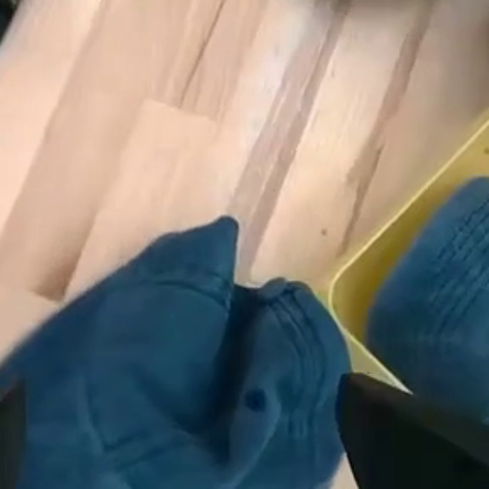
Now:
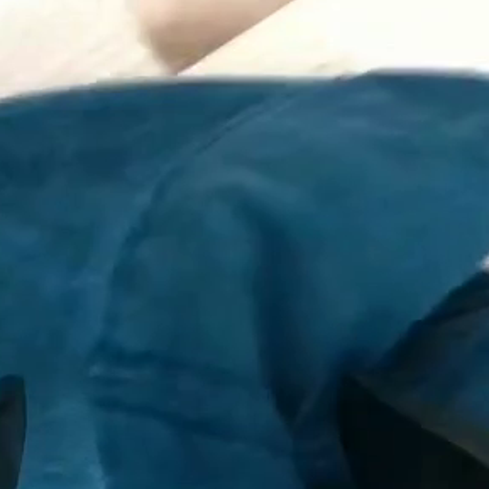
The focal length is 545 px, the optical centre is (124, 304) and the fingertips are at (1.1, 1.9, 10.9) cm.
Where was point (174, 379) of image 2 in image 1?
[135, 442]
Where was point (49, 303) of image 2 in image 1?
[78, 446]
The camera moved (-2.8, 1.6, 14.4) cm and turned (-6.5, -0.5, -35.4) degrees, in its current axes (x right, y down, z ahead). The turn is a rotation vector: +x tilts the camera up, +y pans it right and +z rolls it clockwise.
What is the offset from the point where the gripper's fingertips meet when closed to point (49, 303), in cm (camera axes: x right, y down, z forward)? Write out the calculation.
In image 1: (78, 446)
Lens distortion: small, but the parallax is too slight for a reliable depth
Depth ≈ 12.9 cm
Right of the camera = (x − centre x) × depth ÷ focal length = (49 − 124) × 12.9 ÷ 545 = -1.8 cm
Down from the camera = (y − centre y) × depth ÷ focal length = (303 − 304) × 12.9 ÷ 545 = 0.0 cm
From the fingertips = (right, down, depth) − fingertips = (-1.8, 0.0, 12.9) − (1.1, 1.9, 10.9) = (-2.9, -1.9, 2.0) cm
Is that point where the fingertips would close? no
